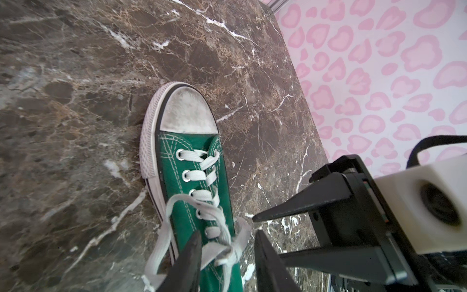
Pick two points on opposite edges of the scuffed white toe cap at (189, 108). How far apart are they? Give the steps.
Physical size: about 4.6 cm
Opposite edges: (188, 133), (190, 87)
Size in the image = sqrt((190 - 188)^2 + (133 - 87)^2) = 46 px
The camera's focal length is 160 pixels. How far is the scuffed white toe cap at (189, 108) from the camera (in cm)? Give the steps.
Distance from the camera = focal length * physical size / size in the image = 160 * 4.6 / 46 = 16.0 cm
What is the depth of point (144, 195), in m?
0.151
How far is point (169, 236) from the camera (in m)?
0.136
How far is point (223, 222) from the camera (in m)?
0.139
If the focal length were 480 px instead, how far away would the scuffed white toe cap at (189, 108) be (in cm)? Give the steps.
Distance from the camera = focal length * physical size / size in the image = 480 * 4.6 / 46 = 48.0 cm
